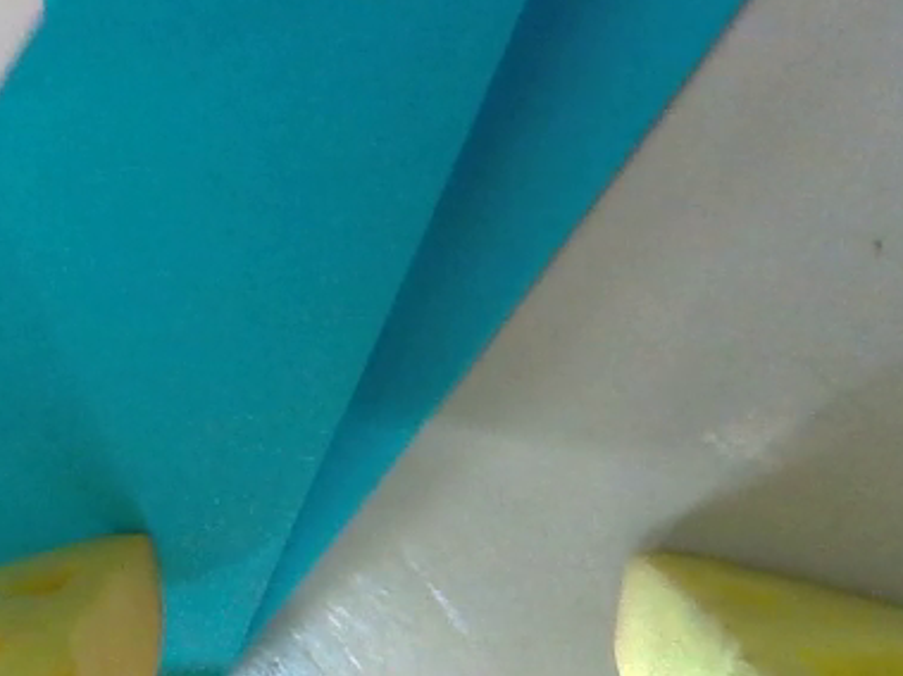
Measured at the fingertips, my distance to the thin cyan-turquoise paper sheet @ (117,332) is 3.9 cm.
